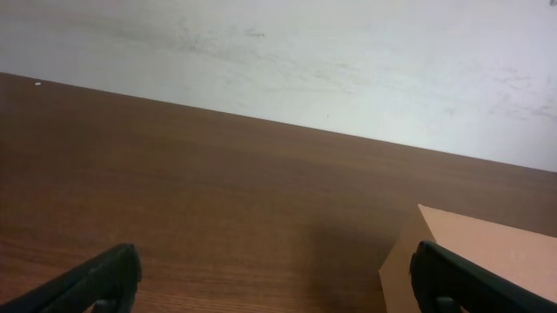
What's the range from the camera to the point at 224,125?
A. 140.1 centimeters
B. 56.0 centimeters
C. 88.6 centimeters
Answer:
B.
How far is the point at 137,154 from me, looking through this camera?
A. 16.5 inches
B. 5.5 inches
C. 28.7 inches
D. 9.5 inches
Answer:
A.
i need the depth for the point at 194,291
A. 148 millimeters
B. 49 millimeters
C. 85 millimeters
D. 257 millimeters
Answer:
D.
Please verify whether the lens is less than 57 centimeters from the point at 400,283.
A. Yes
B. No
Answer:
A.
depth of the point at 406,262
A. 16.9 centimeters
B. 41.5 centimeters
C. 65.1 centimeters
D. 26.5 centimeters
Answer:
D.
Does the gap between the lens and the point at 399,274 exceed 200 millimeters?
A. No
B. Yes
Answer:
B.
